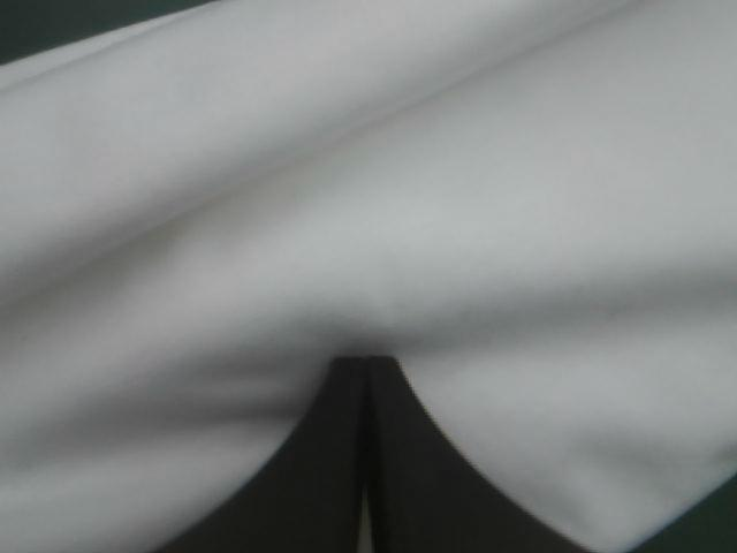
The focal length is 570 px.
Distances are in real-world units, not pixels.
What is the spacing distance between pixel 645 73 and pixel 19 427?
15.4 cm

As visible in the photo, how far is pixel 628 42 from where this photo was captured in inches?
5.25

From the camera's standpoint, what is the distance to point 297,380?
122 millimetres

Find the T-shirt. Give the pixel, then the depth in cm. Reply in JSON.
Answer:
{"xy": [461, 173], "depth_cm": 12.8}

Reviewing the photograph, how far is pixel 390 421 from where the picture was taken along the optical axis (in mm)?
89

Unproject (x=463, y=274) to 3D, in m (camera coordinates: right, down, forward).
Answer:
(0.022, 0.006, 0.124)

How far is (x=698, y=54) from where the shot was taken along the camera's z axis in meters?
0.14

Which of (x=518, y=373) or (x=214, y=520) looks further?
(x=518, y=373)

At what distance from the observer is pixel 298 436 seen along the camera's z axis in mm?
85

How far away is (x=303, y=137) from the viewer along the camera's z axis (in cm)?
11.9

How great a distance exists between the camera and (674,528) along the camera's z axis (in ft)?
0.47

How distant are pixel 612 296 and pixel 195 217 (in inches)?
3.76

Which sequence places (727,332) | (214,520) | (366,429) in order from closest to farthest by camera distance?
1. (214,520)
2. (366,429)
3. (727,332)

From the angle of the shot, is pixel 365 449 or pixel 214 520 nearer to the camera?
pixel 214 520

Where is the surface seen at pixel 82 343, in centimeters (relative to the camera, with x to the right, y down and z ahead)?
(-5.5, 1.9, 11.3)

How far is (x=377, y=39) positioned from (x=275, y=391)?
3.02 inches

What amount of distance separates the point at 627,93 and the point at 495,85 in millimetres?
31

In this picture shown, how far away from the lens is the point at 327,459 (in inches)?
3.11
